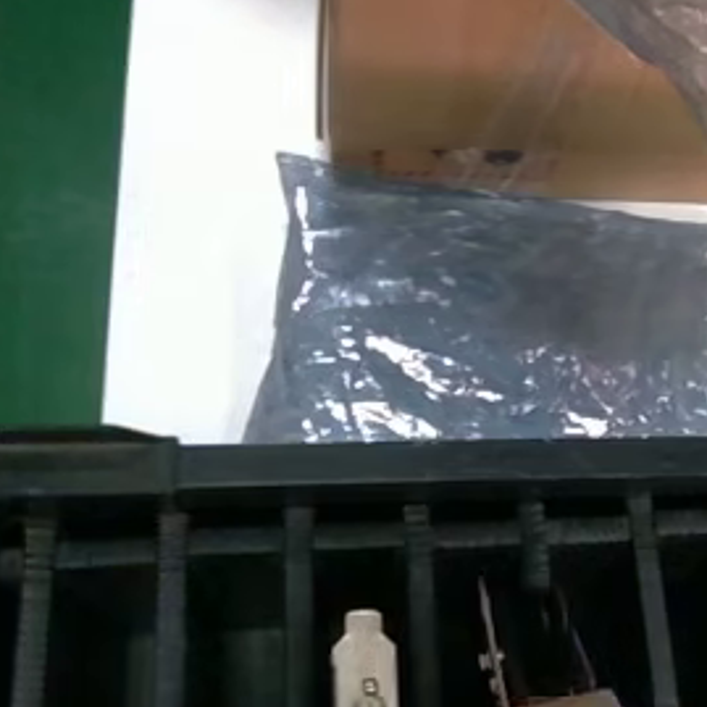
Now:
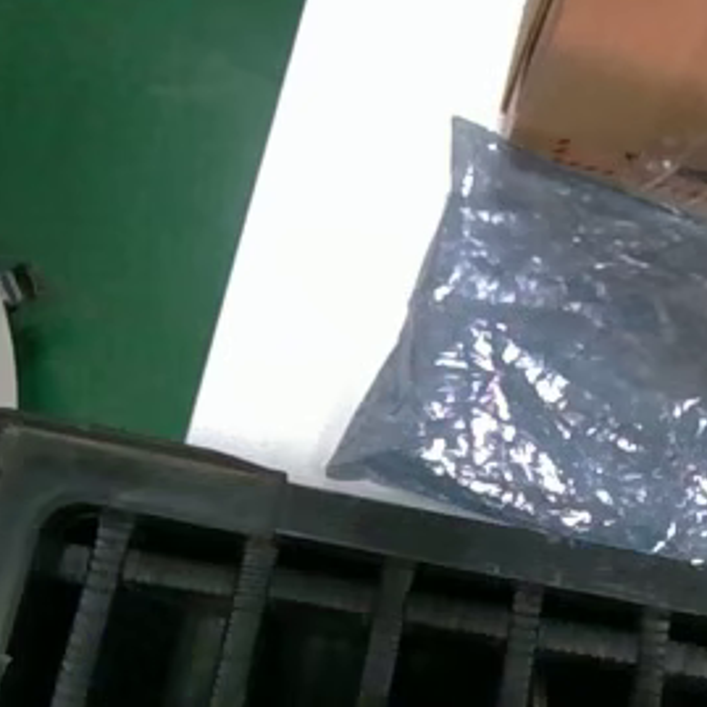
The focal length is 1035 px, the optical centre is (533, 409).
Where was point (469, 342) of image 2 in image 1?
[333, 341]
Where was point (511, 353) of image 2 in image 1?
[372, 341]
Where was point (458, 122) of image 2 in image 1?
[282, 157]
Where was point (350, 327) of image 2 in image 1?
[227, 356]
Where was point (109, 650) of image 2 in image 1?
[57, 638]
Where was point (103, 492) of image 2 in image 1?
[20, 483]
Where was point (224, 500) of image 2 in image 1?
[128, 471]
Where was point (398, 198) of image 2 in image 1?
[245, 237]
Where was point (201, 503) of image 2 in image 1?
[108, 477]
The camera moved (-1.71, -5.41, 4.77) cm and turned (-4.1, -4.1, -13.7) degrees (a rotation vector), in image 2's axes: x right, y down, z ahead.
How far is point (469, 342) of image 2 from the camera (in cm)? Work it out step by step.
Match in image 1: (333, 341)
Lens distortion: small
Corrected for the turn = (333, 341) rotated by (4.1, 4.1, 13.7) degrees = (437, 231)
Shift in y = 231 - 342 = -111 px
Pixels from centre = 231 - 409 = -178 px
Depth = (focal length × move down - pixels from centre × move ahead) / shift = (1035 × (-5.41) - (-178) × 4.77) / (-111) = (-5599.35 - (-849.06)) / (-111) = -4750.29 / (-111) = 42.8 cm
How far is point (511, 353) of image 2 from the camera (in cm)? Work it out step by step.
Match in image 1: (372, 341)
Lens distortion: small
Corrected for the turn = (372, 341) rotated by (4.1, 4.1, 13.7) degrees = (475, 240)
Shift in y = 240 - 353 = -113 px
Pixels from centre = 240 - 409 = -169 px
Depth = (focal length × move down - pixels from centre × move ahead) / shift = (1035 × (-5.41) - (-169) × 4.77) / (-113) = (-5599.35 - (-806.13)) / (-113) = -4793.22 / (-113) = 42.4 cm
